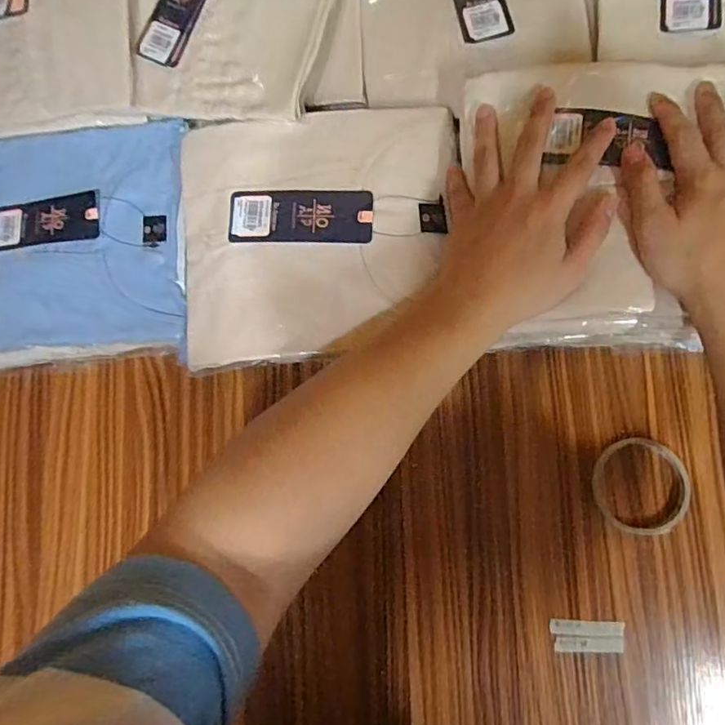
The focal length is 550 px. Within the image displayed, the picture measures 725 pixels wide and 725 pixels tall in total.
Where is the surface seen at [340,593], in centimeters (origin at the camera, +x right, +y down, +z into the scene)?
(-1.9, 21.9, 51.7)

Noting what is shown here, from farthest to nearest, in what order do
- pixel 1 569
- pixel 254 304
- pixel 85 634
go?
pixel 1 569 → pixel 254 304 → pixel 85 634

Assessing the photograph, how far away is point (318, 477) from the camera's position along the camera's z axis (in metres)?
0.306

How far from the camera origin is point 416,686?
489 mm

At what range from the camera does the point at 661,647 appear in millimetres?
464

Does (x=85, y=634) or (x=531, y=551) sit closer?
(x=85, y=634)

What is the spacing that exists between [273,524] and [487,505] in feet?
0.916

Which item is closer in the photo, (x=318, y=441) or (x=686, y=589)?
(x=318, y=441)

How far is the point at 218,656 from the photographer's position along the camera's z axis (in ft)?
0.814

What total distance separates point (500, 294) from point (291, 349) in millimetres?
176

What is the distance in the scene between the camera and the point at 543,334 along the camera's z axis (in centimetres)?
43.8

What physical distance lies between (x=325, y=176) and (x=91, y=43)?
252mm

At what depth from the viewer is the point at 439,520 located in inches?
20.23

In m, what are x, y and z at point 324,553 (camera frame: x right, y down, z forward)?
(-0.021, 0.111, 0.319)

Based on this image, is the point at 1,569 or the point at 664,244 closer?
the point at 664,244

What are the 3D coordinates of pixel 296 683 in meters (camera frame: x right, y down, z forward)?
(-0.058, 0.294, 0.502)

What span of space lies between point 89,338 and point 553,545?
1.559ft

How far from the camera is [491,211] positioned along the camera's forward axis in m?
0.406

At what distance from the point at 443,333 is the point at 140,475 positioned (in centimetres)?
36.5

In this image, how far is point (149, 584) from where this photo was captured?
0.842 feet

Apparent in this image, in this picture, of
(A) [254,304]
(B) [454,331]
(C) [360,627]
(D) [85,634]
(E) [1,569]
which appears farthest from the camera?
(E) [1,569]

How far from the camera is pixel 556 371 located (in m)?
0.519

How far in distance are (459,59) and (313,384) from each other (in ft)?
1.107
